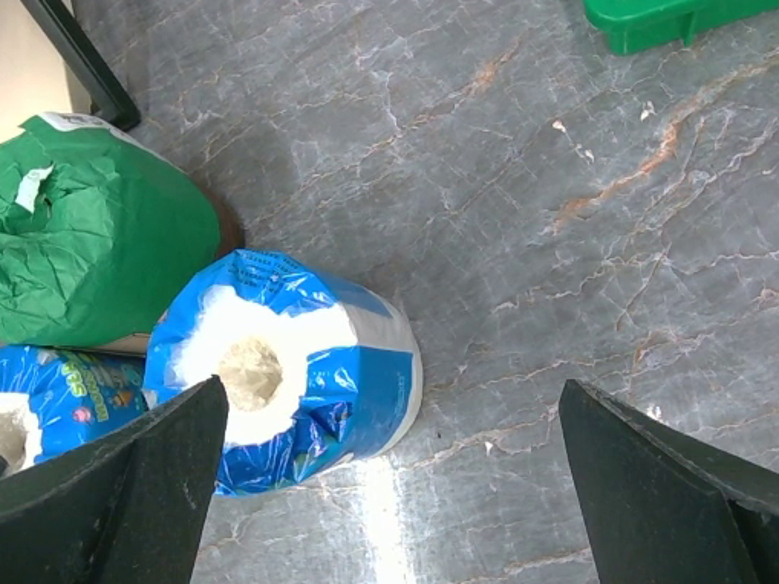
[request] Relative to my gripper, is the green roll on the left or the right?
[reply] left
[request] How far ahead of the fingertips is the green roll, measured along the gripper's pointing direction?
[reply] 13.5 cm
